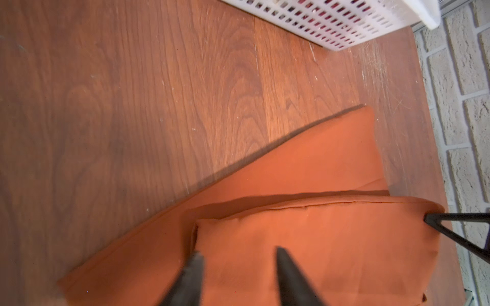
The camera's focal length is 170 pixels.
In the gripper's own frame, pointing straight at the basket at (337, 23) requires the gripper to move up.
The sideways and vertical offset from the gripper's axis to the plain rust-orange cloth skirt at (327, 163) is 11 cm right and 2 cm down.
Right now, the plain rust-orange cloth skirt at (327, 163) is 18 cm from the gripper tips.
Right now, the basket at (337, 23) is 25 cm from the gripper tips.
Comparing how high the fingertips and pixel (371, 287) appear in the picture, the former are higher.
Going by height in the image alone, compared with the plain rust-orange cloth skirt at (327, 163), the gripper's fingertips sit lower.
